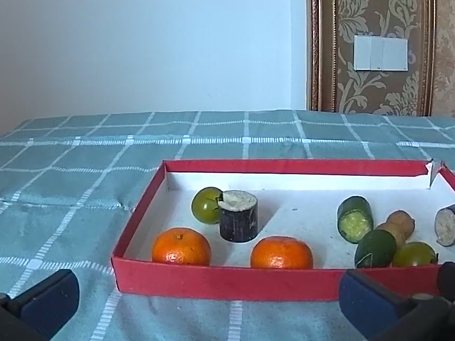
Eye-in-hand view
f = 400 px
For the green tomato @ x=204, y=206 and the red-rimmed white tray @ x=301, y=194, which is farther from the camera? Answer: red-rimmed white tray
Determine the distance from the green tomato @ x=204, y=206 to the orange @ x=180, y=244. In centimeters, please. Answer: 8.2
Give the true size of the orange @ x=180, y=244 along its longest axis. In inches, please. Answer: 1.6
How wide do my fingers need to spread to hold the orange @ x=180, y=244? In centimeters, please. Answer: 2.6
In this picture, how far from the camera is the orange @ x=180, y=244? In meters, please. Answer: 0.269
